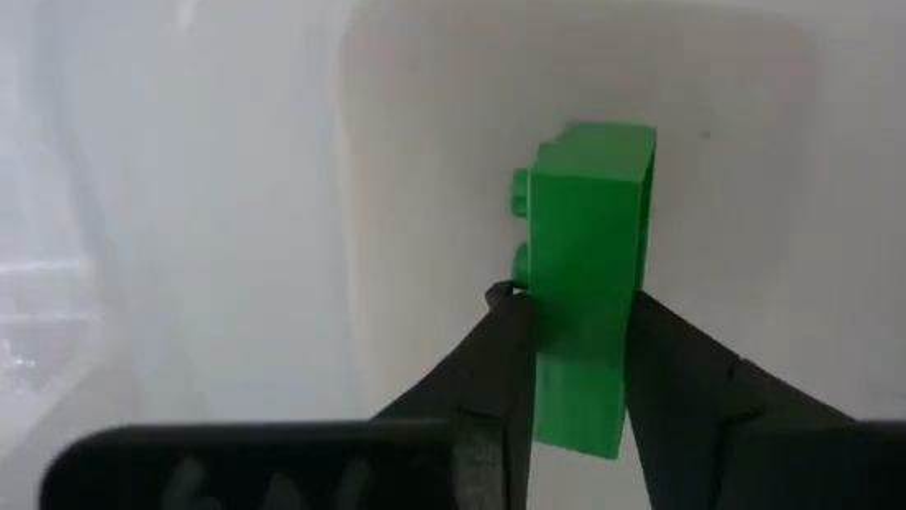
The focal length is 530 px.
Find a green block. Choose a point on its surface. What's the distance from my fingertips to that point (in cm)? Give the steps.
Where the fingertips would meet: pixel (580, 312), depth ≈ 11.0 cm
Green block: pixel (582, 190), depth ≈ 9.2 cm
Ahead = object depth − fingertip depth = 9.2 − 11.0 = -1.8 cm
Right of the fingertips ≈ -0.1 cm
Down from the fingertips ≈ -2.4 cm
Straight-line distance = √(ahead² + right² + down²) = √((-1.8)² + (-0.1)² + (-2.4)²) = 3.0 cm
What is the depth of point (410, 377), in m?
0.148
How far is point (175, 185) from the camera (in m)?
0.119
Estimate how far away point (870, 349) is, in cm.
15.9
